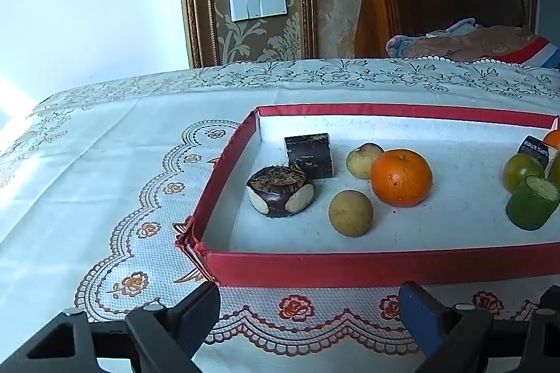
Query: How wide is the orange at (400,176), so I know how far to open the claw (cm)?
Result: 4.3
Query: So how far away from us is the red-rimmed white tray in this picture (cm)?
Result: 22.6
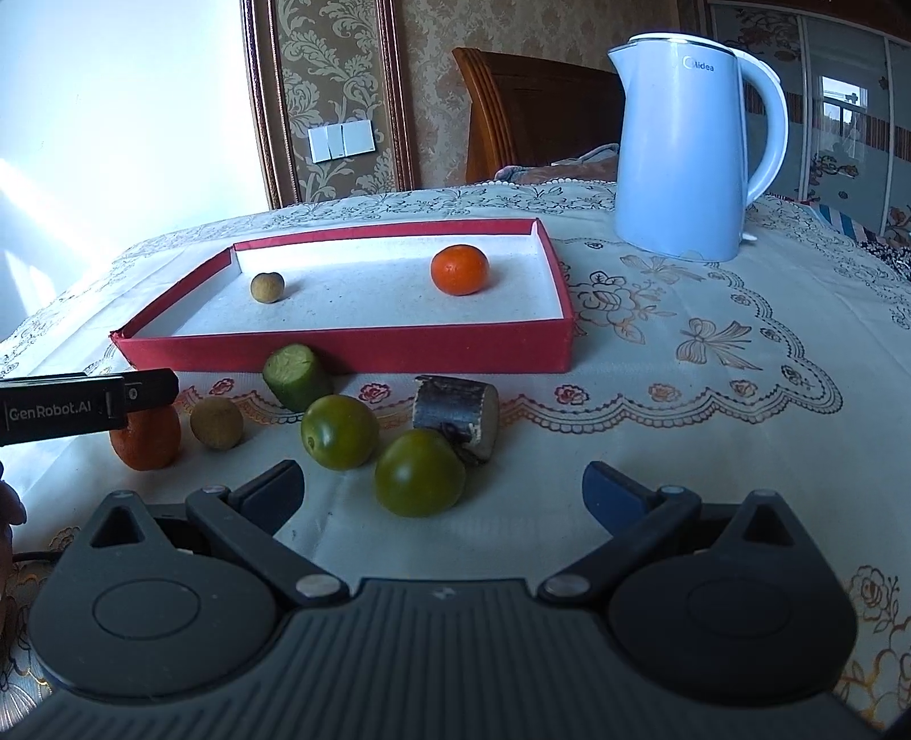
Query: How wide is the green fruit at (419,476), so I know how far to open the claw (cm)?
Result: 3.3
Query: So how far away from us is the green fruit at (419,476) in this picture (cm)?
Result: 14.6
